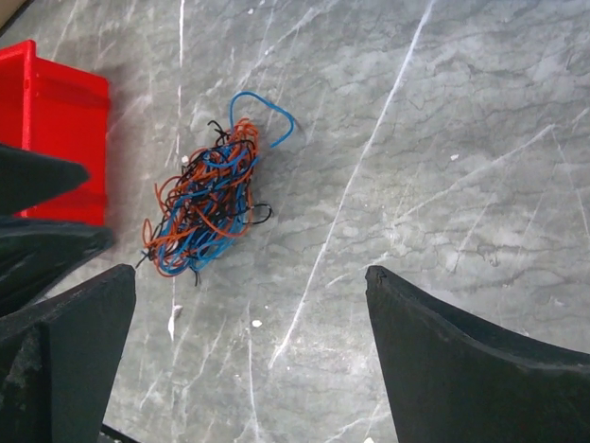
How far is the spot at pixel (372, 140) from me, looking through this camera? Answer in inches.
10.1
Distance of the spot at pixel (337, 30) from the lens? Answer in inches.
10.5
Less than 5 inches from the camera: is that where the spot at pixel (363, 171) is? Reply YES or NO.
NO.
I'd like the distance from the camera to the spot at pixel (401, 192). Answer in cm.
24.8
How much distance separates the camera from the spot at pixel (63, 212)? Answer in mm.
337
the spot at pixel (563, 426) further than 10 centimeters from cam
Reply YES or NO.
NO.
